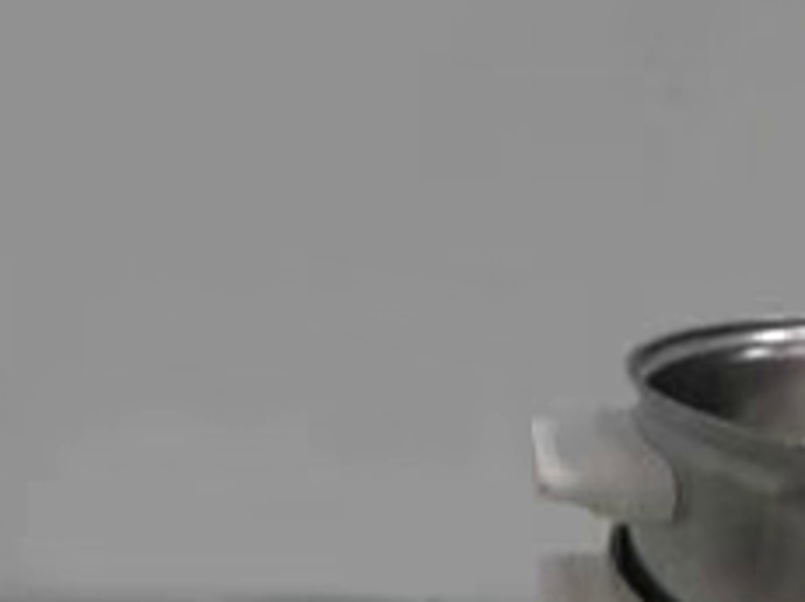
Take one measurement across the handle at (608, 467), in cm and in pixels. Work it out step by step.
Physical size ~ 4.4 cm
Endpoints: (537, 467), (670, 467)
Size in the image = 670 - 537 = 133 px
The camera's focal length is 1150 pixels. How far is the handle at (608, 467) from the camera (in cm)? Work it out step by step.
Depth = focal length * physical size / size in the image = 1150 * 4.4 / 133 = 38.0 cm
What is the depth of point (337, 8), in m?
0.665
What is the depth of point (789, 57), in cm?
65.6
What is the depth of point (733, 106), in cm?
66.6
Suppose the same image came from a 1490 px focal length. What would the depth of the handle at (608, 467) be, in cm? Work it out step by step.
Depth = focal length * physical size / size in the image = 1490 * 4.4 / 133 = 49.3 cm
